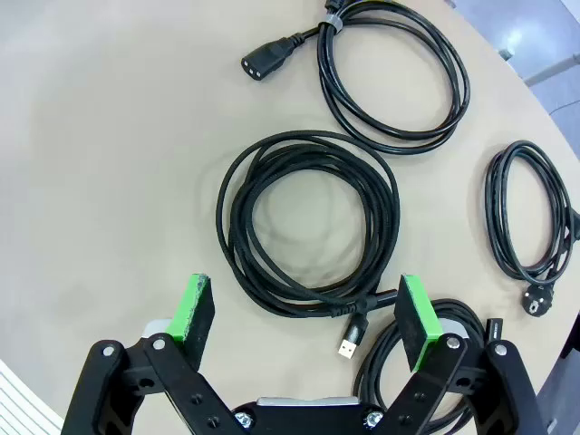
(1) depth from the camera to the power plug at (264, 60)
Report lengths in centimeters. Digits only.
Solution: 23.8
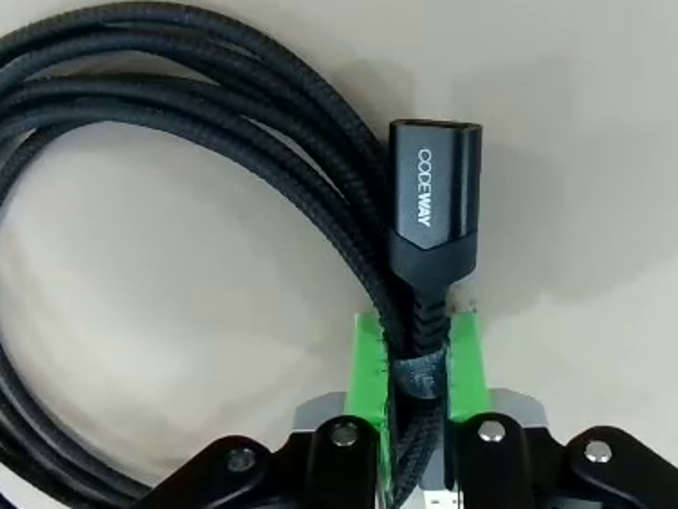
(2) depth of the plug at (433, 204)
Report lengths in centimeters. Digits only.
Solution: 12.4
